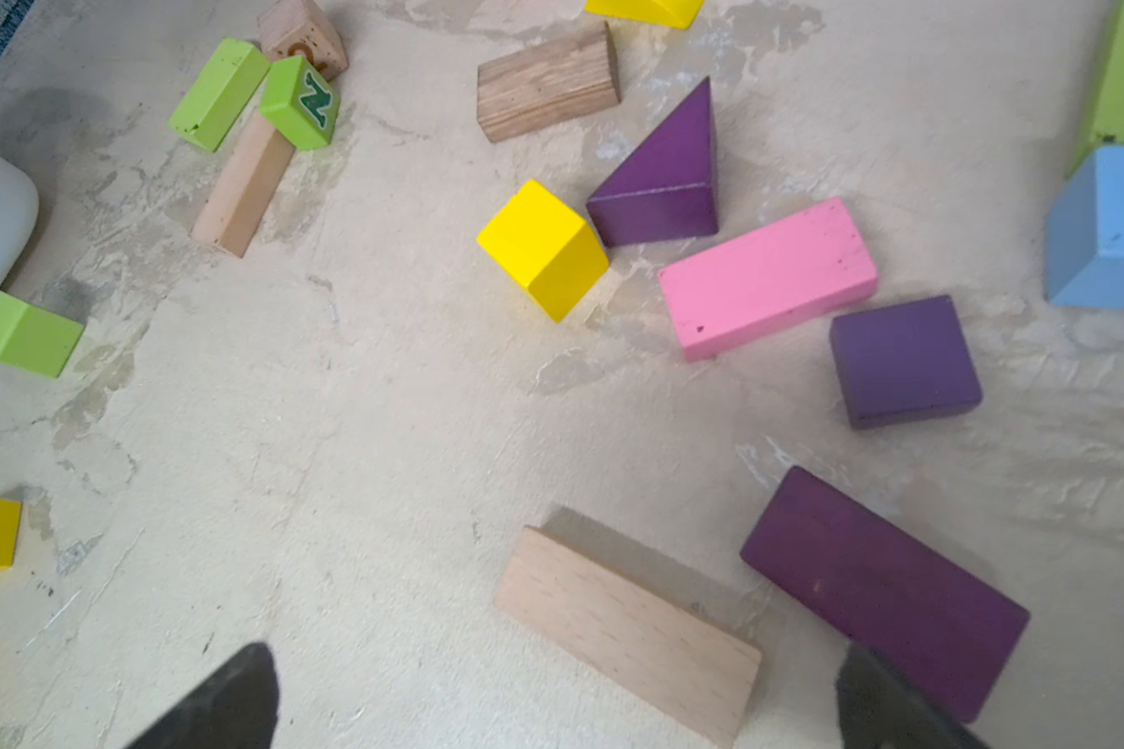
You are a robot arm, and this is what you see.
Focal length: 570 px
Operator: If someone pokes the right side of the purple cube at column 903, row 361 from the camera's perspective, does it slide farther or closer with respect to the purple triangle?
[A] farther
[B] closer
Robot: [B]
Operator: With left and right reversed by mistake, which of the purple cube at column 903, row 361 or the purple triangle would be picked as 'the one on the right'?
[A] the purple triangle
[B] the purple cube
Robot: [A]
Operator: If you pan a magnifier upward starting at the photo's bottom edge, which of the purple triangle or the purple cube at column 903, row 361 does it pass over first?
[A] the purple triangle
[B] the purple cube
Robot: [B]
Operator: If the image is read out row by row starting from the top, is the purple triangle reached after the plain wooden bar at column 649, row 644?
[A] yes
[B] no
Robot: [B]
